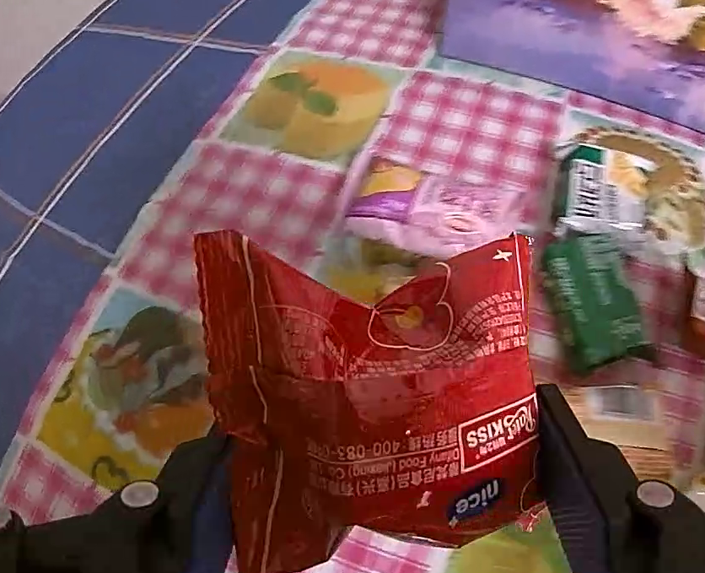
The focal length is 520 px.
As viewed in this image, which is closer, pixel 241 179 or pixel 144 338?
pixel 144 338

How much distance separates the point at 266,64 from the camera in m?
0.42

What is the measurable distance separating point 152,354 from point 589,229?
0.895ft

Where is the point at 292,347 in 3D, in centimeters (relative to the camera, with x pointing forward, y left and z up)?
(8.9, 1.1, -1.1)

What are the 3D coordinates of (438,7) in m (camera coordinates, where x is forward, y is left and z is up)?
(0.443, -0.080, 0.269)

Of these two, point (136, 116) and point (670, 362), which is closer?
point (670, 362)

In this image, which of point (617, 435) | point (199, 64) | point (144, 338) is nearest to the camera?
point (617, 435)

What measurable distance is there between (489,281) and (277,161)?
283 millimetres

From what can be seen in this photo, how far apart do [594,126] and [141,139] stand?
364 mm

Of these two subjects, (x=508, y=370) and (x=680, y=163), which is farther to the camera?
(x=680, y=163)

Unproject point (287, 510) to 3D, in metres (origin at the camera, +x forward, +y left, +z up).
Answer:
(0.090, 0.013, -0.041)

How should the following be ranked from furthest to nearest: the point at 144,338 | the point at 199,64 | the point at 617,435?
the point at 199,64 > the point at 144,338 > the point at 617,435

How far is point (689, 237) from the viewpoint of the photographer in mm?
295

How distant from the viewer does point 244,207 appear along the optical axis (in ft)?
1.13

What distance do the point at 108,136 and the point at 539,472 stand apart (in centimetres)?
43.3

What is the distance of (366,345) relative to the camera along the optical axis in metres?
0.09

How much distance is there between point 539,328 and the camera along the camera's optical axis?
0.920ft

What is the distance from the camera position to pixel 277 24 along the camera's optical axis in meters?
0.45

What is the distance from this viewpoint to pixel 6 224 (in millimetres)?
370

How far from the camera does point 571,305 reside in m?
0.26

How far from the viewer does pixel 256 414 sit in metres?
0.09

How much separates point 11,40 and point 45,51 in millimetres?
141

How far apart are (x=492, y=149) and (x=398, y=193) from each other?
0.10 m
